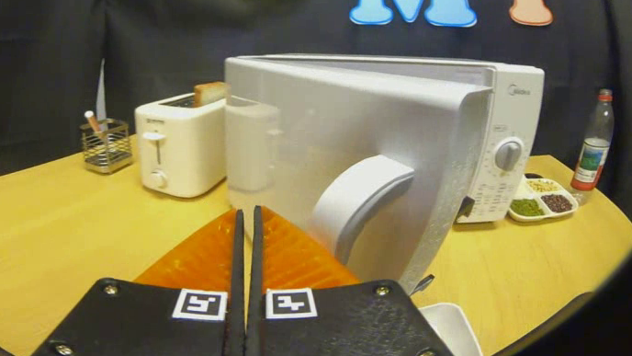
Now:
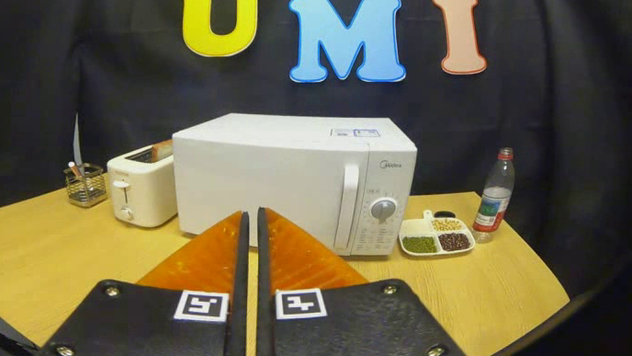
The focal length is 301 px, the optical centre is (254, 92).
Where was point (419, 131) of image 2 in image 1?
hidden
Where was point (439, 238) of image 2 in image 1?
[542, 200]
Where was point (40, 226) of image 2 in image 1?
[44, 195]
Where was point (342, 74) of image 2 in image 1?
[409, 17]
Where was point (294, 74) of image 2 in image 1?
[355, 16]
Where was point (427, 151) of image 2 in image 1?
hidden
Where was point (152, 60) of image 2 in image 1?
[189, 7]
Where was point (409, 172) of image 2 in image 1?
[535, 104]
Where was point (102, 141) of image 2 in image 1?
[129, 96]
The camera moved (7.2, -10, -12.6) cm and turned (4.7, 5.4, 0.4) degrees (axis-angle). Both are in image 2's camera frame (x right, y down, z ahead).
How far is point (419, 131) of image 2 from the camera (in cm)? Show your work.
In image 1: hidden, so can't triangulate
Depth by eye: about 76.5 cm
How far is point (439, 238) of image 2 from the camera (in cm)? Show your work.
In image 1: (542, 200)
Lens distortion: too large to triangulate
Depth by eye: about 41.7 cm
